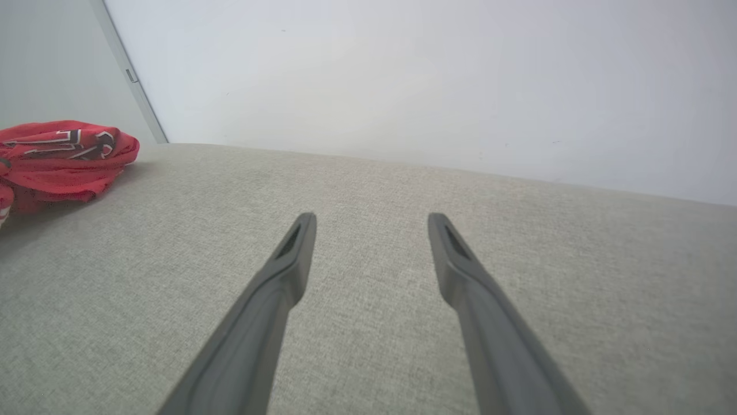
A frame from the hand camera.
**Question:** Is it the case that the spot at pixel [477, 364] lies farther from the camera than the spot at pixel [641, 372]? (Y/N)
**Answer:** N

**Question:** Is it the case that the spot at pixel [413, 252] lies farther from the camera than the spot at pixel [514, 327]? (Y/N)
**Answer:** Y

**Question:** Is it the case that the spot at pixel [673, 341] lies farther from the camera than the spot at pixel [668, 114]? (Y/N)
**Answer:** N

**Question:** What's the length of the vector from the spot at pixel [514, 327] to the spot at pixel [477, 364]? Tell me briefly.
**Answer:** approx 0.012 m

